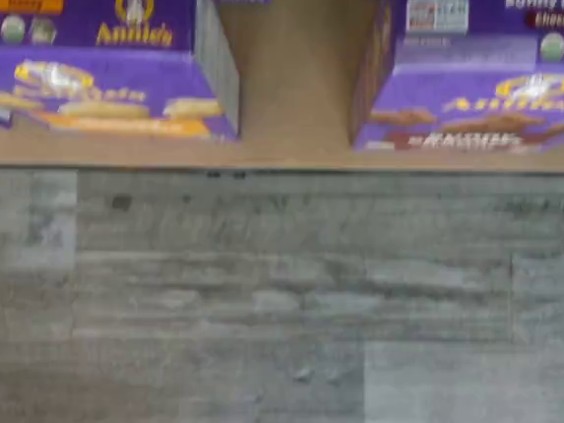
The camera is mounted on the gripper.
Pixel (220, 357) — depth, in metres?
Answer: Pixel (220, 357) sits about 0.51 m away.
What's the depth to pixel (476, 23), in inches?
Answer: 9 in from the camera.
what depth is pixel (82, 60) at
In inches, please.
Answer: Roughly 10 in from the viewpoint.
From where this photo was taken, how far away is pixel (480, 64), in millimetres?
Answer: Somewhere near 241 mm.
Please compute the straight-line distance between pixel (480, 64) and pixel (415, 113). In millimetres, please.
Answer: Roughly 75 mm.
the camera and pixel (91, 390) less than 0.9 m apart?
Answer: Yes.
